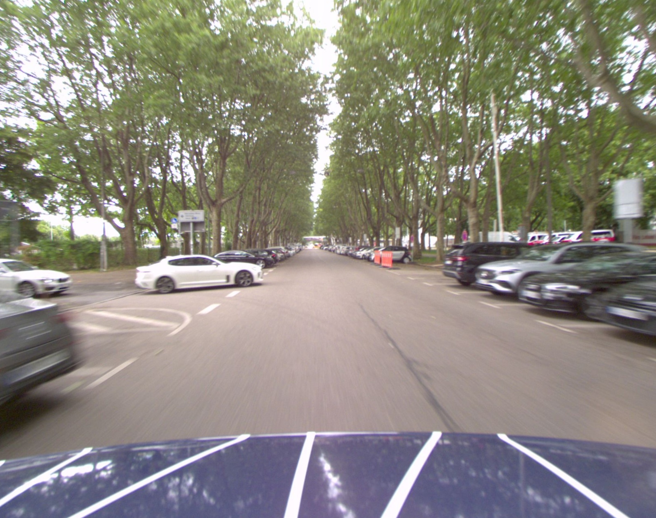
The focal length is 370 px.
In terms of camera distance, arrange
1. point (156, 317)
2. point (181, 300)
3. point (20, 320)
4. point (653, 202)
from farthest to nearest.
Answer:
point (653, 202) > point (181, 300) > point (156, 317) > point (20, 320)

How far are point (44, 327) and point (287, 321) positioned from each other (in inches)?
201

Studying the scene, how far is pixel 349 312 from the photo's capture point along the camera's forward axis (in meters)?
8.94

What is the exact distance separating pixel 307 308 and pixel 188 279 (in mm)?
6255

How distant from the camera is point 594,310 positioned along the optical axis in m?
7.53

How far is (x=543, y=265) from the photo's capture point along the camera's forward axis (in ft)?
33.6

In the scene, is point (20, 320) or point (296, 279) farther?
point (296, 279)

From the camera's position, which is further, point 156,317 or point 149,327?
point 156,317

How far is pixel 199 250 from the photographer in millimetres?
51695

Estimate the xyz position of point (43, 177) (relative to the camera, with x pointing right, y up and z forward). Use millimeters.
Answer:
(-20651, 5910, 25900)

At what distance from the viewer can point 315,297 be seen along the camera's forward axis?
11437 millimetres

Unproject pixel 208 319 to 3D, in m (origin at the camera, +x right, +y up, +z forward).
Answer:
(-2.87, -1.42, 8.79)

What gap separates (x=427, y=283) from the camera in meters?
15.4

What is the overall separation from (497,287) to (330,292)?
16.8 feet

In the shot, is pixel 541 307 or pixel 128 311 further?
pixel 128 311

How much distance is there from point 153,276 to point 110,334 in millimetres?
6219

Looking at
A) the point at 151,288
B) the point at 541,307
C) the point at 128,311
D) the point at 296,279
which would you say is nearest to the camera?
the point at 541,307

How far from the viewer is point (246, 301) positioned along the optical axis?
11.4 metres

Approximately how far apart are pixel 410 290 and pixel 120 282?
1534 centimetres

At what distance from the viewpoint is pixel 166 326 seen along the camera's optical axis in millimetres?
8151

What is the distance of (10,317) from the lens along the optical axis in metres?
3.68

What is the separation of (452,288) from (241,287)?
7.99 meters

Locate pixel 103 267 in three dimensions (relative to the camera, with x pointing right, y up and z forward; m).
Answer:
(-14.95, -0.54, 24.07)
